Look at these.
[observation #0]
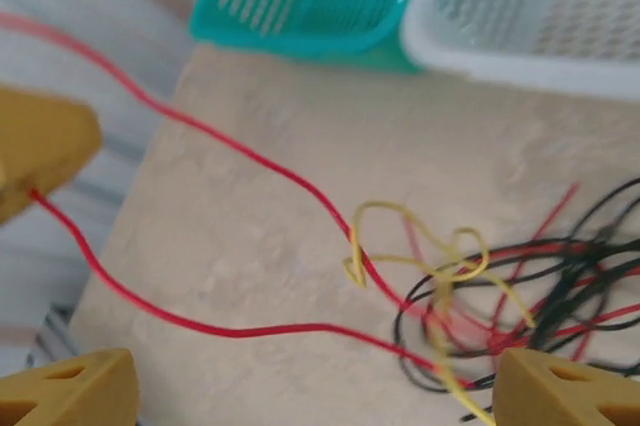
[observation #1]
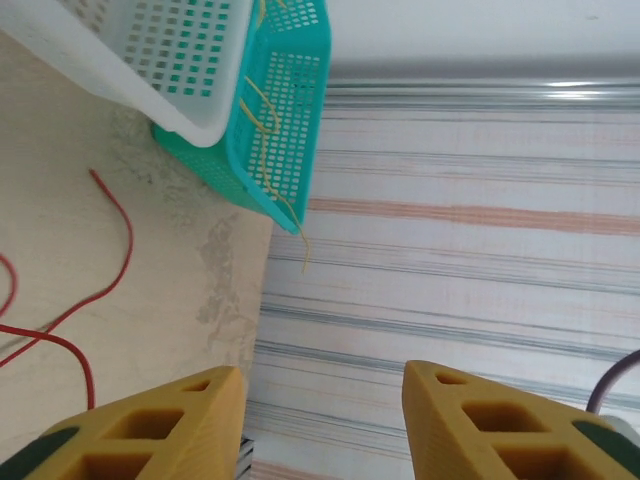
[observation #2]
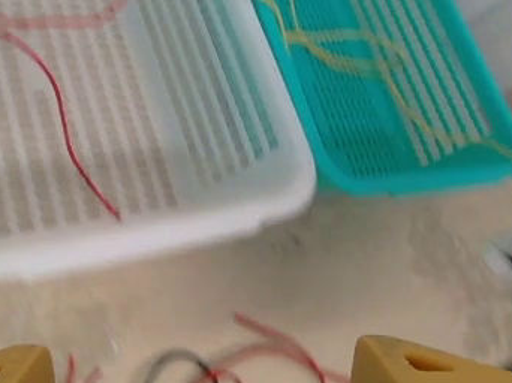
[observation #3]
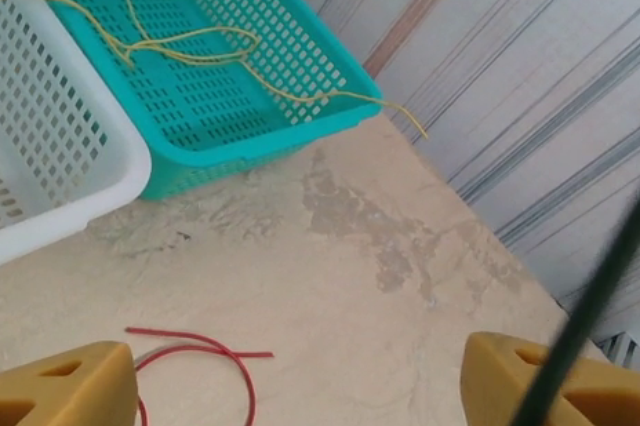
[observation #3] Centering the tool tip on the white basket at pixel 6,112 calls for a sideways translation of 8.3 inches to the left.
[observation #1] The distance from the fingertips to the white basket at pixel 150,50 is 12.9 inches.
